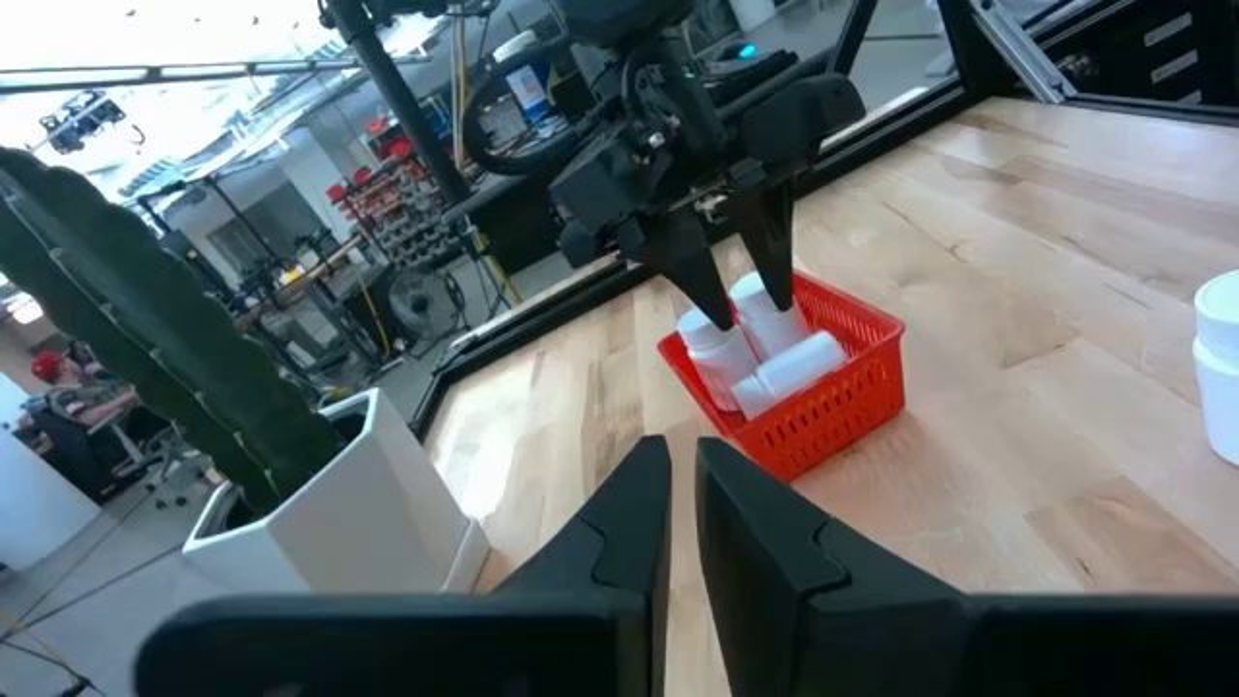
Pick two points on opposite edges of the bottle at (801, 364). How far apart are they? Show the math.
True span ≈ 7.1 cm
Edge pixels: (737, 403), (837, 343)
Span in pixels = sqrt((837 - 737)^2 + (403 - 343)^2) = 117 px
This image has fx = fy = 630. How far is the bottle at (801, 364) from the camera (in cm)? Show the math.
Depth = focal length * true span / span in pixels = 630 * 7.1 / 117 = 38.2 cm
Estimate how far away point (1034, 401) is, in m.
0.33
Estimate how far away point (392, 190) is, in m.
3.68
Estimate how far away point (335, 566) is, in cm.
36.3
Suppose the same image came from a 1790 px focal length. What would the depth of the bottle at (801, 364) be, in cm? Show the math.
Depth = focal length * true span / span in pixels = 1790 * 7.1 / 117 = 108.6 cm
